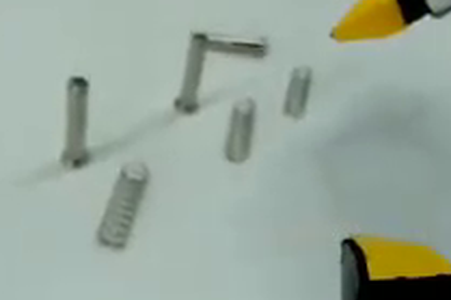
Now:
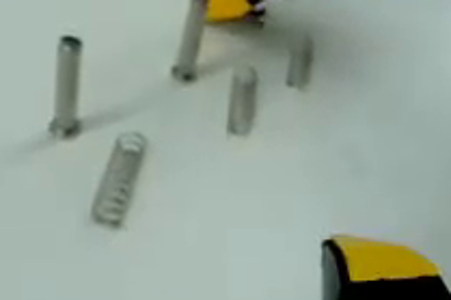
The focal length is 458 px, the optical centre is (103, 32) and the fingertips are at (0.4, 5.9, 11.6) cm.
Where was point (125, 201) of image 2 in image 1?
[129, 225]
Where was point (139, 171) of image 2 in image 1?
[142, 197]
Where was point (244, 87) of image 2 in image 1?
[243, 116]
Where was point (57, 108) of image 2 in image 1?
[67, 142]
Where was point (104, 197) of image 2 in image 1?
[110, 222]
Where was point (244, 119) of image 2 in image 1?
[243, 147]
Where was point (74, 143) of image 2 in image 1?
[82, 172]
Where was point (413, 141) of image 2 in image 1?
[408, 164]
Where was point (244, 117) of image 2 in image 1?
[243, 145]
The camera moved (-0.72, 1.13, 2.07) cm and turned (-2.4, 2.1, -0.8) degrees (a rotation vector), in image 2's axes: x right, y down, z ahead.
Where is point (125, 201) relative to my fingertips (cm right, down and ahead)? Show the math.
In image 1: (129, 225)
Lens distortion: significant, but it mostly cancels in the depth
Corrected for the turn = (129, 225) rotated by (2.4, -2.1, 0.8) degrees = (109, 203)
Disparity in x = 109 - 125 = -16 px
Pixels from centre = 109 - 103 = 6 px
Depth = (focal length * move right - pixels from centre * move ahead) / disparity = (458 * (-0.72) - 6 * 2.07) / (-16) = (-329.76 - 12.42) / (-16) = -342.18 / (-16) = 21.4 cm
Right of the camera ≈ 1.1 cm
Down from the camera ≈ 8.3 cm
From the fingertips = (right, down, depth) - fingertips = (1.1, 8.3, 21.4) - (0.4, 5.9, 11.6) = (0.7, 2.4, 9.8) cm
If I closed now, would that point be between the fingertips? no
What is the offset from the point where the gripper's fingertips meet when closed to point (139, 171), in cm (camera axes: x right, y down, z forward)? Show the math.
In image 1: (142, 197)
Lens distortion: small
Corrected for the turn = (142, 197) rotated by (2.4, -2.1, 0.8) degrees = (123, 176)
Disparity in x = 123 - 139 = -16 px
Pixels from centre = 123 - 103 = 20 px
Depth = (focal length * move right - pixels from centre * move ahead) / disparity = (458 * (-0.72) - 20 * 2.07) / (-16) = (-329.76 - 41.4) / (-16) = -371.16 / (-16) = 23.2 cm
Right of the camera ≈ 1.9 cm
Down from the camera ≈ 7.3 cm
From the fingertips = (right, down, depth) - fingertips = (1.9, 7.3, 23.2) - (0.4, 5.9, 11.6) = (1.5, 1.4, 11.6) cm
If I closed now, would that point be between the fingertips? no
